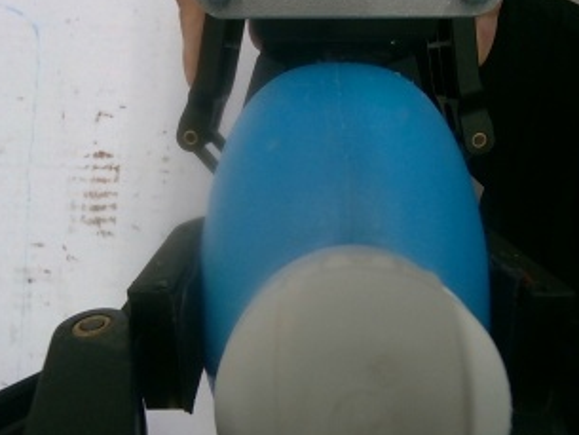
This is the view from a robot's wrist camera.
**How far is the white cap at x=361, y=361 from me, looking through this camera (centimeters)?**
Approximately 5.3 cm

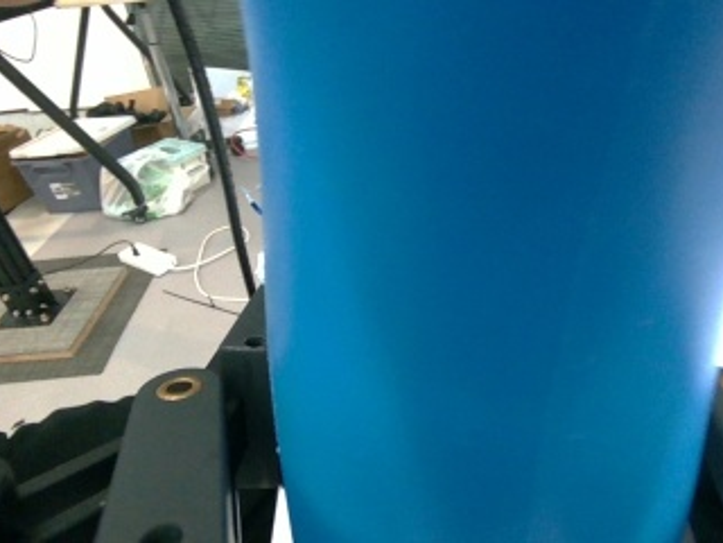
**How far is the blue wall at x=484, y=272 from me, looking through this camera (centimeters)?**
Approximately 4.4 cm

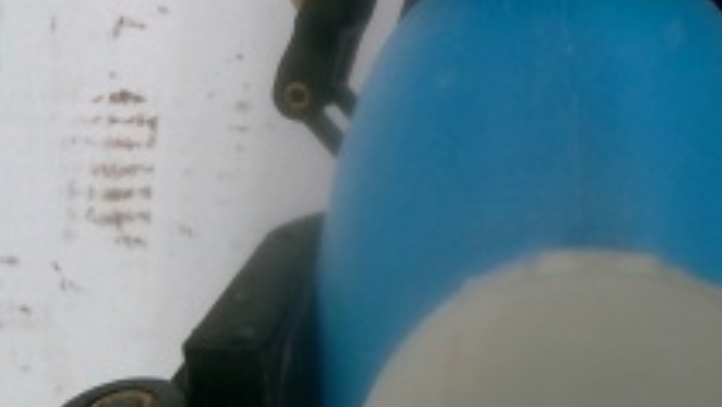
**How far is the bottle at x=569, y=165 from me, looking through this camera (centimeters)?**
Approximately 6.2 cm

